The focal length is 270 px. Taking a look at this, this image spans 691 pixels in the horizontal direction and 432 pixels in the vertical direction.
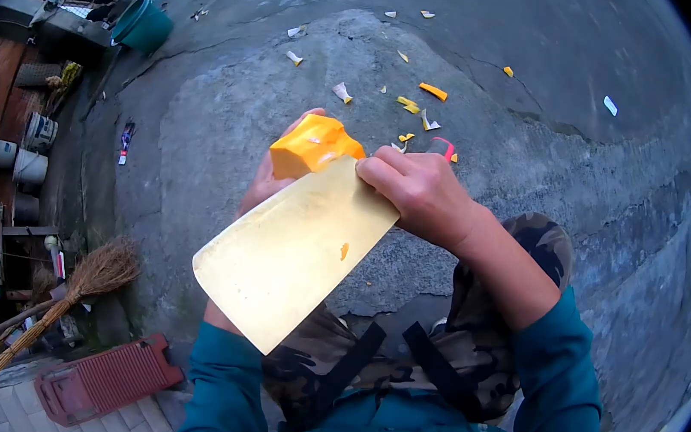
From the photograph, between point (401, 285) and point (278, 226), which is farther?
point (401, 285)

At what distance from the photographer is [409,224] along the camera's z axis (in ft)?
0.720

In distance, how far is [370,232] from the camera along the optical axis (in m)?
0.195

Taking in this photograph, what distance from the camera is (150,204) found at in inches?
29.32

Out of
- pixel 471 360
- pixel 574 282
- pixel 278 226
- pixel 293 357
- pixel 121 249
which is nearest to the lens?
pixel 278 226

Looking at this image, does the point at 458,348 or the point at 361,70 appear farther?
the point at 361,70

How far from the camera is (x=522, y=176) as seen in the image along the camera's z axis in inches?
20.83

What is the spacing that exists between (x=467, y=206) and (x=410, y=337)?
22.7cm

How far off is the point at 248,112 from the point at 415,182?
0.645 meters

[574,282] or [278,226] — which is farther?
[574,282]

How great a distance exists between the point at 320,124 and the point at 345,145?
3.2 centimetres

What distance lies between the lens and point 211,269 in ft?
0.485

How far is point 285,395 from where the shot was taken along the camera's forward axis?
1.022 ft

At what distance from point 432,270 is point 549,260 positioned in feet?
1.126

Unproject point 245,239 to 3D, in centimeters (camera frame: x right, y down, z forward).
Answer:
(-6.7, 1.6, 16.8)

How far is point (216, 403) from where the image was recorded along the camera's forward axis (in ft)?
0.601

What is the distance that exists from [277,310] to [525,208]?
606 millimetres

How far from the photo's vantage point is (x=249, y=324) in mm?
133

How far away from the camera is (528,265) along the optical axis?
210mm

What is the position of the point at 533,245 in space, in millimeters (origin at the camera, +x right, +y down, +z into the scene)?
(224, 33, 254)

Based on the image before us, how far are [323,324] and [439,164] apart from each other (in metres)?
0.262

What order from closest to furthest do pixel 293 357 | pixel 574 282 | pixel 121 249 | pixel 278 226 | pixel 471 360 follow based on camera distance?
pixel 278 226
pixel 471 360
pixel 293 357
pixel 574 282
pixel 121 249

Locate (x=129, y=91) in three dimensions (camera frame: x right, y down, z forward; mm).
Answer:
(-1052, -632, 861)
